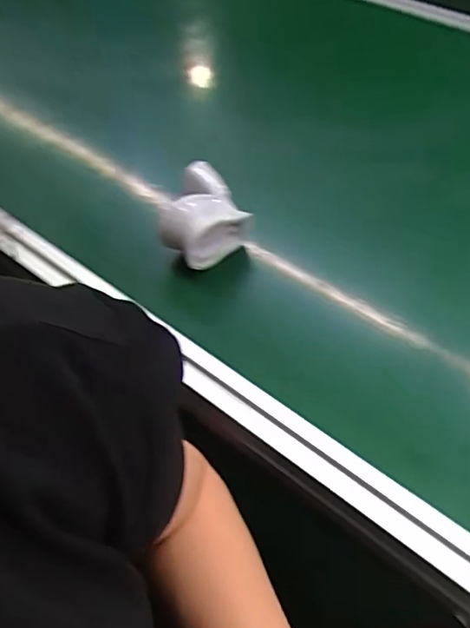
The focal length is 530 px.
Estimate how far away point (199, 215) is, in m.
0.562
